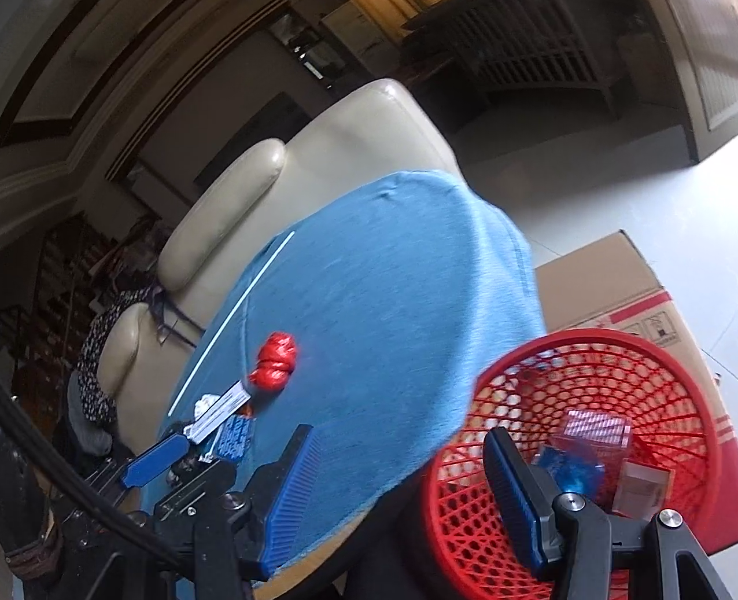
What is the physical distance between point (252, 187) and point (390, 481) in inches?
32.46

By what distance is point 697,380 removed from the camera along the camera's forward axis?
0.247m

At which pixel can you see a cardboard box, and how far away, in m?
[624,289], 0.380 m

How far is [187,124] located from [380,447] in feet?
16.324

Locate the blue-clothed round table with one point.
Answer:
(381, 289)

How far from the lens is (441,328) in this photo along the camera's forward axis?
0.310 m

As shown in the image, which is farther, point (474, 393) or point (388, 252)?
point (388, 252)

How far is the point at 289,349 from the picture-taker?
1.445 ft

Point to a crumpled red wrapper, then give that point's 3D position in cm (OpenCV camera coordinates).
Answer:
(275, 361), at (-11.7, 7.5, 42.9)

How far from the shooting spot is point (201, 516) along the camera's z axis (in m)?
0.062

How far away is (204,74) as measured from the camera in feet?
11.828

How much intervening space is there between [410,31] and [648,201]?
3.488 m

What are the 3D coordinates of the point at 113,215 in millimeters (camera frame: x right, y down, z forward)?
(-3631, -1292, 3991)

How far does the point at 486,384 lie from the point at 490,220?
0.690 ft

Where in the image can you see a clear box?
[595,427]

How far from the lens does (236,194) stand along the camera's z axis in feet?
2.821

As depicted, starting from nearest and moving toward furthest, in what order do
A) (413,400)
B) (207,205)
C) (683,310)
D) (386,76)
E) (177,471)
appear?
(413,400) < (177,471) < (683,310) < (207,205) < (386,76)

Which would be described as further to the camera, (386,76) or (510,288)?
(386,76)

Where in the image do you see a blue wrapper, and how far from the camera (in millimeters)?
(569, 465), 252 millimeters

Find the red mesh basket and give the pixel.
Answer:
(676, 393)

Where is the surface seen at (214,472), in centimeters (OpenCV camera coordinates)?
(-8.8, 9.3, 16.8)

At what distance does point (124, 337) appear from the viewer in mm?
969

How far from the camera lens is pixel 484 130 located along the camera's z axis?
211.6 cm
